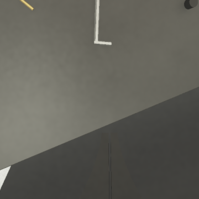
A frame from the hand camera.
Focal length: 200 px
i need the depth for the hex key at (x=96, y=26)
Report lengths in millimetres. roughly 355 mm
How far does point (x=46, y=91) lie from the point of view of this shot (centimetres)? roughly 36.5 cm
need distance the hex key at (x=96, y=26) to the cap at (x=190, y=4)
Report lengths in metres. roughly 0.190 m
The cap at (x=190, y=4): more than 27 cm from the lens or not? yes
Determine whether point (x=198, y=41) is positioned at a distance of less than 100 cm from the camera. yes
